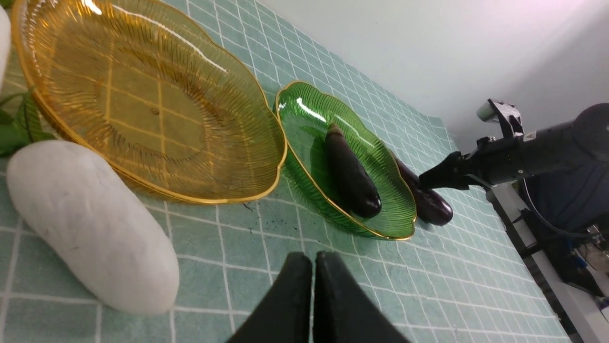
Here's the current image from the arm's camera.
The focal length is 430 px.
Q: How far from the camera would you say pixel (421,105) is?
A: 39.9 inches.
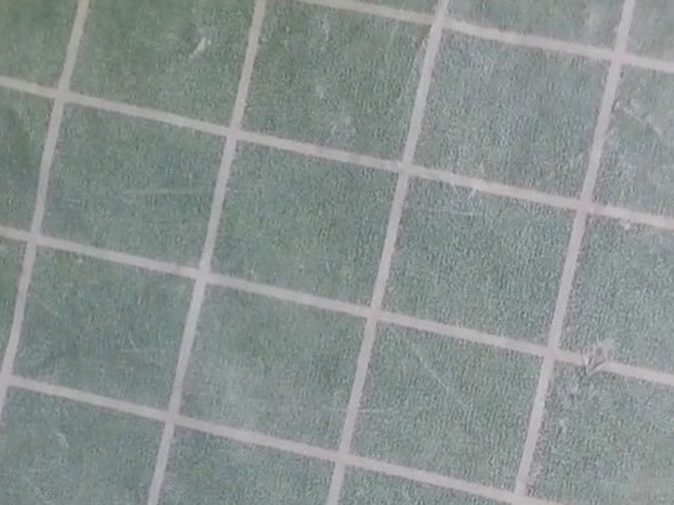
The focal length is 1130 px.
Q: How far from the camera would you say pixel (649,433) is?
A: 12.0 inches.
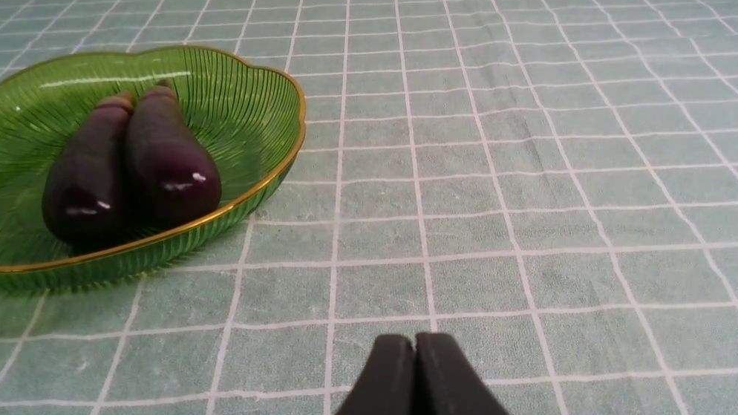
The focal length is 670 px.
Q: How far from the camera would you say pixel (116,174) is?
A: 14.7 inches.
